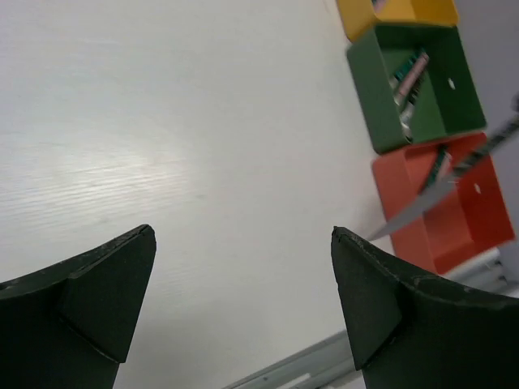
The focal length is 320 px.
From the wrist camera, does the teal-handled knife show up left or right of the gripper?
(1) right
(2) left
1
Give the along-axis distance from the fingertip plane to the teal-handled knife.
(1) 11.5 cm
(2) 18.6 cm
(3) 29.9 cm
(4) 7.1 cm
2
